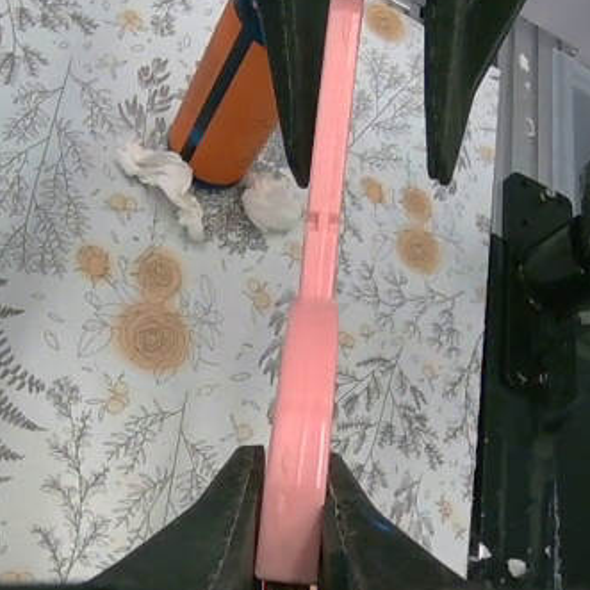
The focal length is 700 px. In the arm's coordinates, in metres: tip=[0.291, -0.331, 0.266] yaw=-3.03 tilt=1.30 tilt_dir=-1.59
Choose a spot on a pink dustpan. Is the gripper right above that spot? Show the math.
Pink dustpan: at (303, 401)
Where the gripper would land: (90, 581)
Offset right in the picture ≈ -0.010 m, after correcting for the viewing angle (in raw pixels, the point is right of the landing spot)
Offset up in the picture ≈ 0.004 m
Picture right, in the arm's axes = (cos(yaw), sin(yaw)) = (cos(-3.03), sin(-3.03)) = (-0.994, -0.111)
Picture up, in the arm's axes = (-sin(yaw), cos(yaw)) = (0.111, -0.994)
Move = offset right × picture right + offset up × picture up = -0.010 × (-0.994, -0.111) + 0.004 × (0.111, -0.994) = (0.010, -0.003) m
New position = tip + move = (0.291, -0.331) + (0.010, -0.003) = (0.301, -0.334) m
Length of the move = √(0.010² + (-0.003)²) = 0.010 m
Lined up (within 0.02 m)? 0.010 < 0.02, so yes
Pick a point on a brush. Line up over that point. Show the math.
Brush: at (287, 551)
Where the gripper would land: (90, 581)
Offset right in the picture ≈ -0.015 m, after correcting for the viewing angle (in raw pixels, the point is right of the landing spot)
Offset up in the picture ≈ -0.024 m, after correcting for the viewing angle (in raw pixels, the point is above the landing spot)
Picture right, in the arm's axes = (cos(yaw), sin(yaw)) = (cos(-3.03), sin(-3.03)) = (-0.994, -0.111)
Picture up, in the arm's axes = (-sin(yaw), cos(yaw)) = (0.111, -0.994)
Move = offset right × picture right + offset up × picture up = -0.015 × (-0.994, -0.111) + (-0.024) × (0.111, -0.994) = (0.012, 0.026) m
New position = tip + move = (0.291, -0.331) + (0.012, 0.026) = (0.303, -0.305) m
Length of the move = √(0.012² + 0.026²) = 0.029 m
Lined up to begin with (within 0.02 m)? 0.029 ≥ 0.02, so no
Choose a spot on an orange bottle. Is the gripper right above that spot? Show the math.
Orange bottle: at (225, 123)
Where the gripper would land: (90, 581)
Offset right in the picture ≈ 0.034 m
Offset up in the picture ≈ 0.248 m
Picture right, in the arm's axes = (cos(yaw), sin(yaw)) = (cos(-3.03), sin(-3.03)) = (-0.994, -0.111)
Picture up, in the arm's axes = (-sin(yaw), cos(yaw)) = (0.111, -0.994)
Move = offset right × picture right + offset up × picture up = 0.034 × (-0.994, -0.111) + 0.248 × (0.111, -0.994) = (-0.006, -0.250) m
New position = tip + move = (0.291, -0.331) + (-0.006, -0.250) = (0.285, -0.581) m
Length of the move = √((-0.006)² + (-0.250)²) = 0.250 m
Lined up (within 0.02 m)? 0.250 ≥ 0.02, so no
